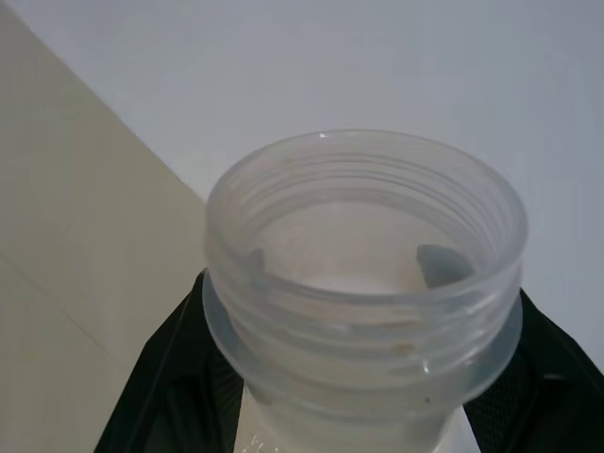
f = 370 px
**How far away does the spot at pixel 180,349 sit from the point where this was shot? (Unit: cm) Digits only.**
6.3

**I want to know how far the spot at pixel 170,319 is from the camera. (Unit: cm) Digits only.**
6.9

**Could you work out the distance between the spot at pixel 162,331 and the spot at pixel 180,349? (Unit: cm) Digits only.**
0.6

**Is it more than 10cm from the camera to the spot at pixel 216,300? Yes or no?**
No.

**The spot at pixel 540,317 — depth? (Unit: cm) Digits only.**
7.0

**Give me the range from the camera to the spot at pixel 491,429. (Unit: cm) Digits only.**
6.9

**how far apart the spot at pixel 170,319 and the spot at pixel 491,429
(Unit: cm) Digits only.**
6.4

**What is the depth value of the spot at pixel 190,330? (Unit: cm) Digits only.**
6.6

